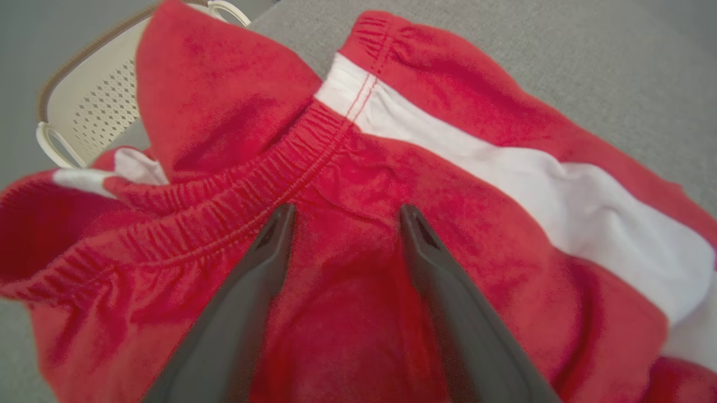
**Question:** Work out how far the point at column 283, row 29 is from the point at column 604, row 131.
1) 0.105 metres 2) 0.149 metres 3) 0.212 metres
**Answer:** 3

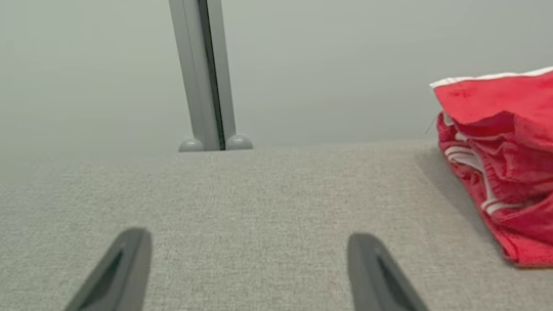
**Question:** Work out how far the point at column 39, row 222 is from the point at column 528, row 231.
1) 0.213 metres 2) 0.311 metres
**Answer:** 2

